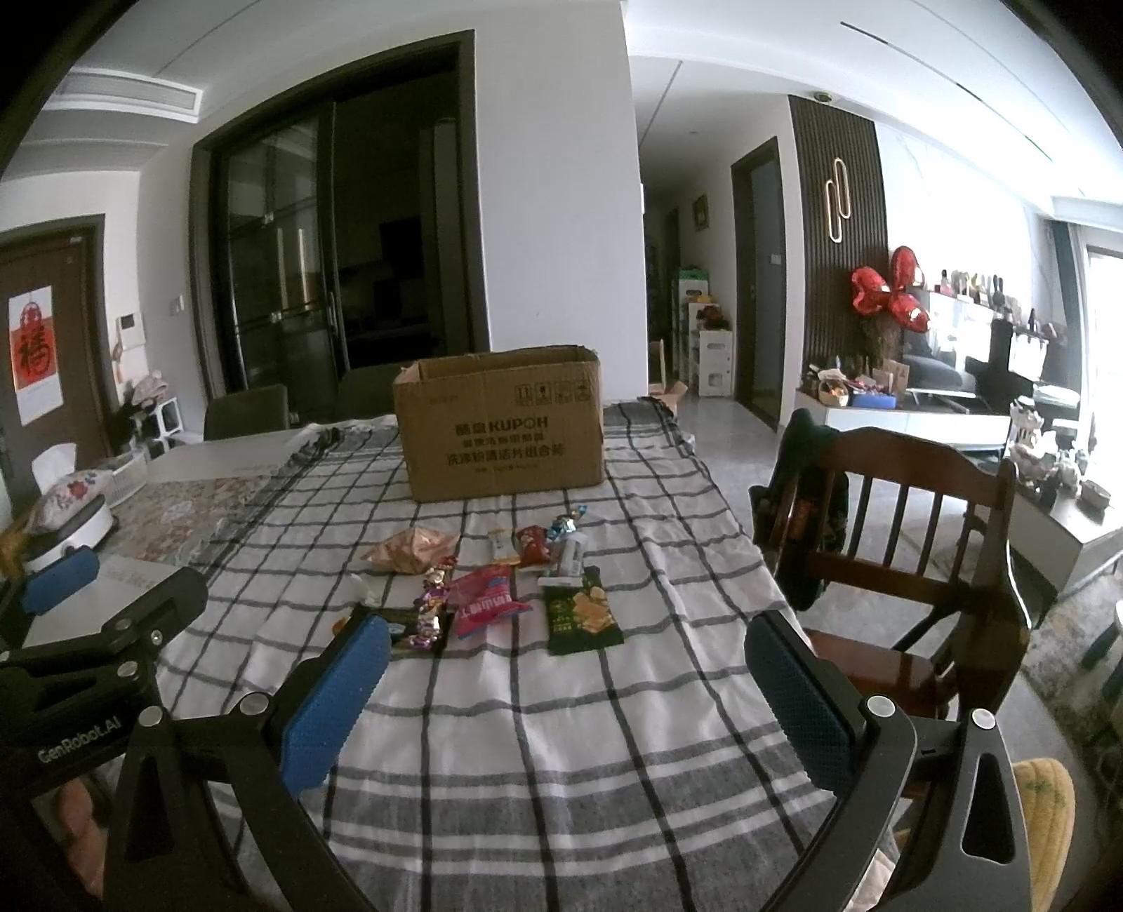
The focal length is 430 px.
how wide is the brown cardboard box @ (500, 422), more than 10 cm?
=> Yes
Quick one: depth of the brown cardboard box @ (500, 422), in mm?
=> It's 464 mm away.
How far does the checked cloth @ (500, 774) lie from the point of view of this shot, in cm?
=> The camera is 19.6 cm from the checked cloth @ (500, 774).
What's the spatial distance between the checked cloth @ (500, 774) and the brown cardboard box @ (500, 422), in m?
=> I'd say 0.352 m.
